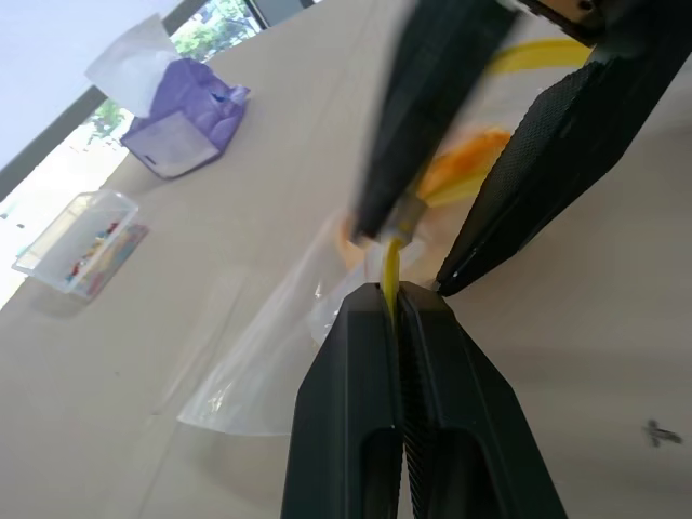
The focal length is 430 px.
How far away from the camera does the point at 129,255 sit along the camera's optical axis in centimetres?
37.4

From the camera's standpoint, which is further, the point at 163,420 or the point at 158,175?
the point at 158,175

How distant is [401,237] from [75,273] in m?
0.362

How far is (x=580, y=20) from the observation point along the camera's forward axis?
0.095 meters

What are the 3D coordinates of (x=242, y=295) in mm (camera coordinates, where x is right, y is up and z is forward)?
(-63, -19, 259)

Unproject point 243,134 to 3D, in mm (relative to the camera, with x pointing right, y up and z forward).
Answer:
(-101, 128, 415)

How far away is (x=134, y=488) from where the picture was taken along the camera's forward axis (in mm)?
210

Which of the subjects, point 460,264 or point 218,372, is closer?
point 460,264

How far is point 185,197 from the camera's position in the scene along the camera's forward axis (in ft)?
1.286

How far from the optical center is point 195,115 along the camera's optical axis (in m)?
0.379

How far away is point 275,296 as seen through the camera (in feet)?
0.797

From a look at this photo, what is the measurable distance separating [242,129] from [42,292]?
25.3cm

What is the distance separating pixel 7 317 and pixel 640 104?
0.523 metres

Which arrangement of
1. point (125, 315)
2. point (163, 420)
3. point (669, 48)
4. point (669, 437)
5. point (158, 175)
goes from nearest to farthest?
1. point (669, 48)
2. point (669, 437)
3. point (163, 420)
4. point (125, 315)
5. point (158, 175)

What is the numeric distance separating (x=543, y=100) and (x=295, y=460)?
96 mm

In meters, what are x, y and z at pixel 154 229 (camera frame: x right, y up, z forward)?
(-0.173, 0.032, 0.382)

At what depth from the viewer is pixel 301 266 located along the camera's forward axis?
0.809ft

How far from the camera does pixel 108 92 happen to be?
364 millimetres

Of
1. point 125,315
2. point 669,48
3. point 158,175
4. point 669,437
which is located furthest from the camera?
point 158,175

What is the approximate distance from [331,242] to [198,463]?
130 mm

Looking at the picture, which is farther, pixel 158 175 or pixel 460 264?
pixel 158 175

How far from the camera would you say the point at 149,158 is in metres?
0.421

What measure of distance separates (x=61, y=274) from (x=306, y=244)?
252 millimetres
